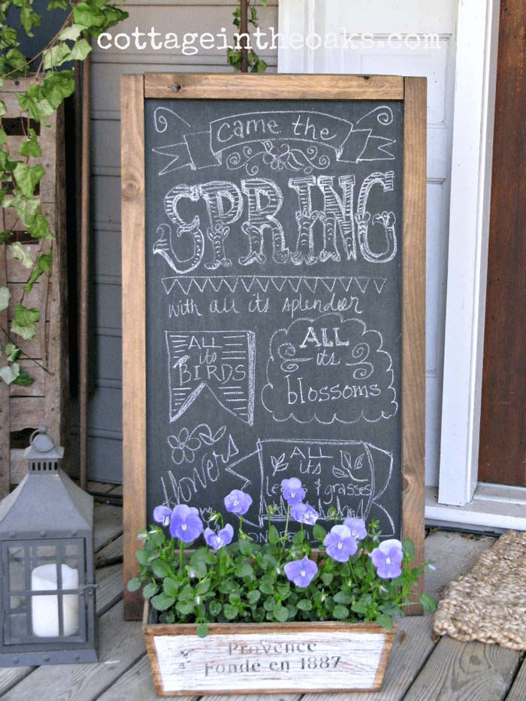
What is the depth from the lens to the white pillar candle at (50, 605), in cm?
206.8
